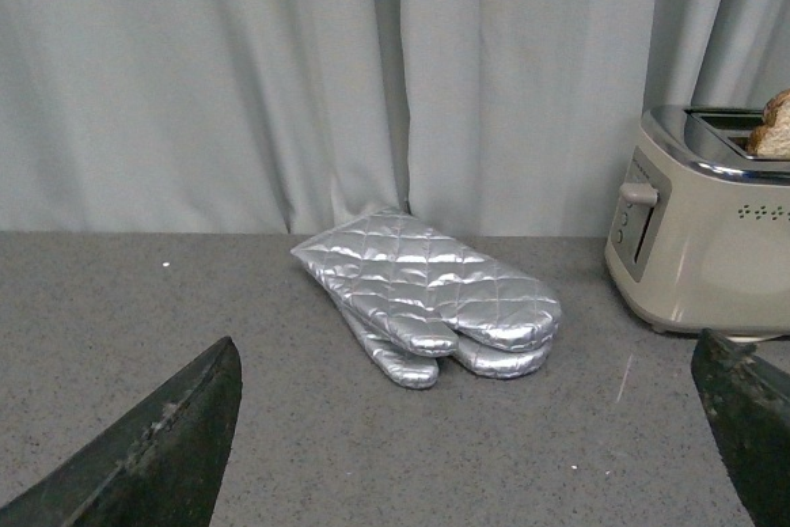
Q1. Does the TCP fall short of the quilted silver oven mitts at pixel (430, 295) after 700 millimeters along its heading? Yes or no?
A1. No

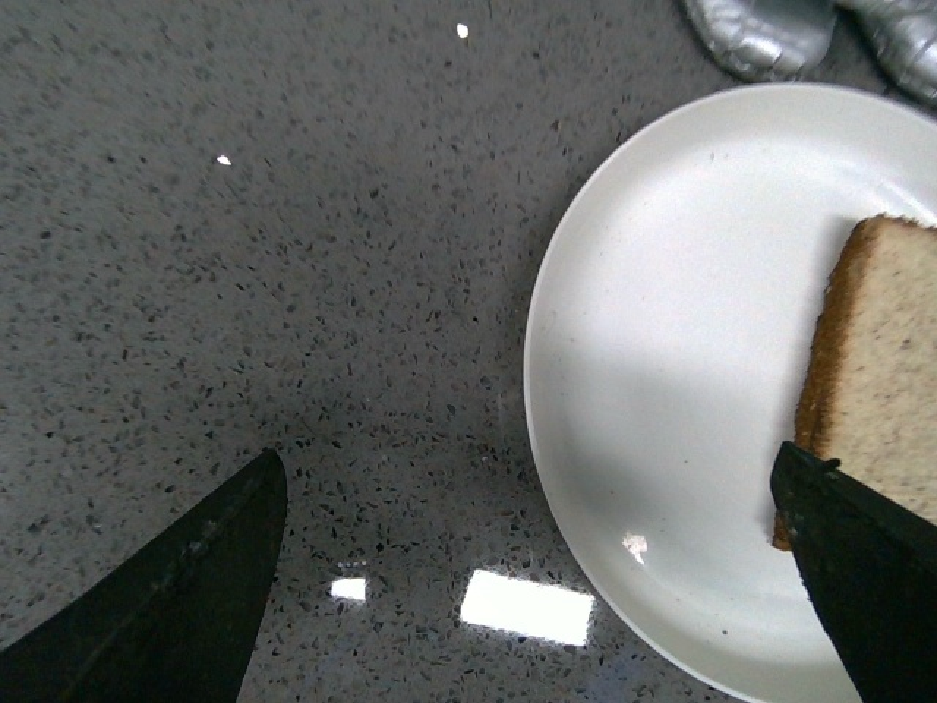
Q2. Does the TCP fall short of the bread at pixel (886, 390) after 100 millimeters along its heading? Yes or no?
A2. No

